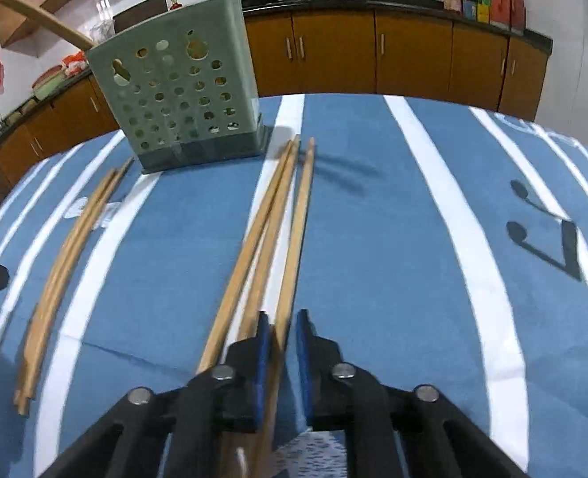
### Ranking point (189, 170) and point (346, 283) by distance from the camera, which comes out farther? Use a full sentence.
For point (189, 170) versus point (346, 283), the deeper object is point (189, 170).

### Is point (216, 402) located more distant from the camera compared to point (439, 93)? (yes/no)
No

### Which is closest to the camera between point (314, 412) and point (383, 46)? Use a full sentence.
Weighing point (314, 412) against point (383, 46) for camera distance, the nearer is point (314, 412).

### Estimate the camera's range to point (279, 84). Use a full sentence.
The estimated depth of point (279, 84) from the camera is 119.1 centimetres.

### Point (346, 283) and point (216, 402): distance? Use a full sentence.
The Euclidean distance from point (346, 283) to point (216, 402) measures 9.6 centimetres.

